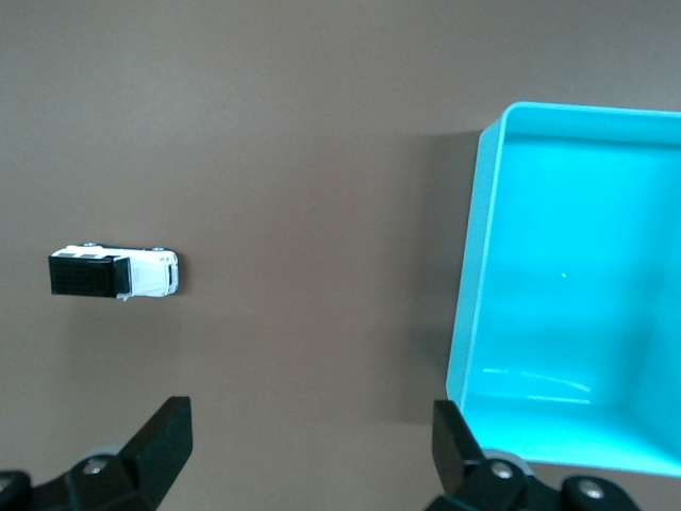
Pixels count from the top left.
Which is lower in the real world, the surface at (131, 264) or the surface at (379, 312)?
surface at (379, 312)
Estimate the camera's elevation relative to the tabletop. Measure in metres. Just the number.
0.447
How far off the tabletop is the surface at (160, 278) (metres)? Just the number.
0.029
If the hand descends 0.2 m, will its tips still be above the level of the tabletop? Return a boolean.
true
